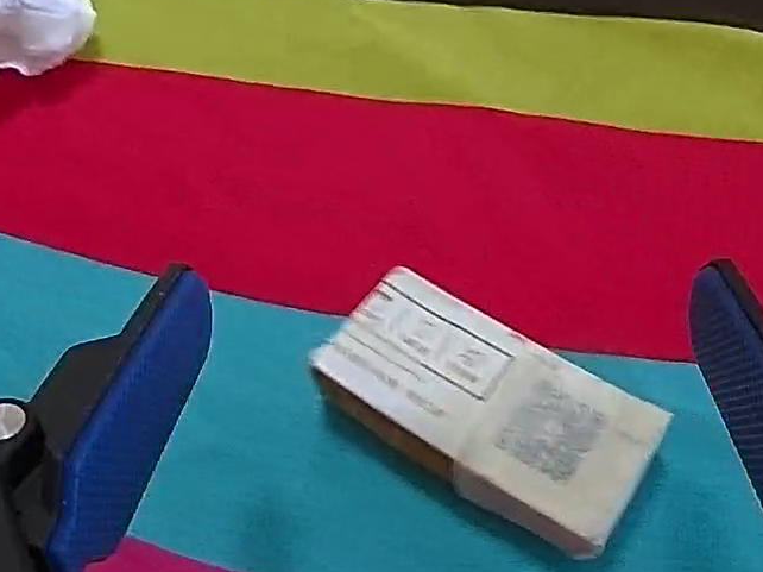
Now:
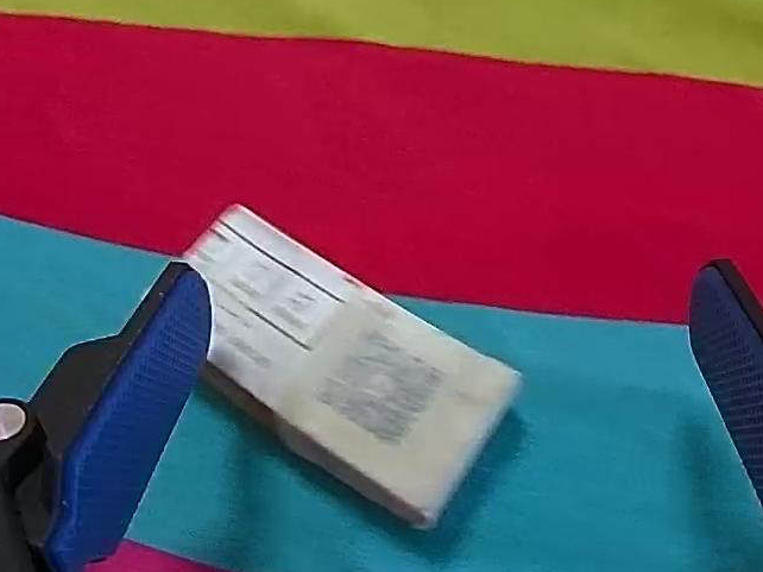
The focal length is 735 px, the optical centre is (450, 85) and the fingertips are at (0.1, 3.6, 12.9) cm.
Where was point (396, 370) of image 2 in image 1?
[564, 416]
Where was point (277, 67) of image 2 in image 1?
[404, 130]
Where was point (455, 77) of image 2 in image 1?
[581, 145]
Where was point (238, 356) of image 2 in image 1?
[413, 408]
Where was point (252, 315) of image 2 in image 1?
[425, 370]
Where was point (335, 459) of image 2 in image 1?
[510, 500]
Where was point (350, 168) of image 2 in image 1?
[489, 230]
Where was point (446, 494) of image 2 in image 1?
[606, 525]
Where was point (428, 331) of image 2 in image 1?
[590, 379]
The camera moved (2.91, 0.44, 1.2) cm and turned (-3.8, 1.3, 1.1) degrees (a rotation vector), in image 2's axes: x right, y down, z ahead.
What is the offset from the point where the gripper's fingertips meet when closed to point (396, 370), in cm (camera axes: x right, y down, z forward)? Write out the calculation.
Same point in image 1: (564, 416)
Lens distortion: too large to triangulate
Depth ≈ 12.2 cm
Right of the camera ≈ -0.9 cm
Down from the camera ≈ 5.0 cm
Offset = (right, down, depth) − fingertips = (-0.9, 5.0, 12.2) − (0.1, 3.6, 12.9) = (-1.0, 1.4, -0.7) cm
If I closed now, would that point be between the fingertips? maybe
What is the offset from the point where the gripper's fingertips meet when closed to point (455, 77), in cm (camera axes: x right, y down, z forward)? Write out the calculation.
Same point in image 1: (581, 145)
Lens distortion: small
Without the rotation = (581, 145) rotated by (3.8, -1.3, -1.1) degrees = (564, 94)
Shift in x = 564 − 455 = 109 px
Pixels from centre = 564 − 450 = 114 px
Depth = (focal length × move right − pixels from centre × move ahead) ÷ shift = (735 × 2.91 − 114 × 1.2) ÷ 109 = (2138.85 − 136.8) ÷ 109 = 2002.05 ÷ 109 = 18.4 cm
Right of the camera = (x − centre x) × depth ÷ focal length = (455 − 450) × 18.4 ÷ 735 = 0.1 cm
Down from the camera = (y − centre y) × depth ÷ focal length = (77 − 85) × 18.4 ÷ 735 = -0.2 cm
Offset = (right, down, depth) − fingertips = (0.1, -0.2, 18.4) − (0.1, 3.6, 12.9) = (0.0, -3.8, 5.5) cm
If I closed now, would that point be between the fingertips? no
